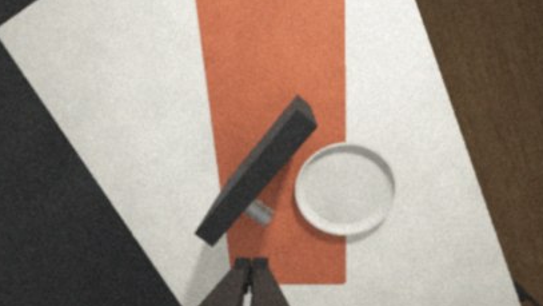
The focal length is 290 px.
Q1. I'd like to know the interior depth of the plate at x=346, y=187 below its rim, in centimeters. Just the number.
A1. 0.9

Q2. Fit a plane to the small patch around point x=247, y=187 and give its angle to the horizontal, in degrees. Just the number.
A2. 0

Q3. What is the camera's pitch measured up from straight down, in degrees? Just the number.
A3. 17

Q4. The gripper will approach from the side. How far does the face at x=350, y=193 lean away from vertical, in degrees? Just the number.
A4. 90

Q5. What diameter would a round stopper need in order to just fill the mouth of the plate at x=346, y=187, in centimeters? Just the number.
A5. 14.9

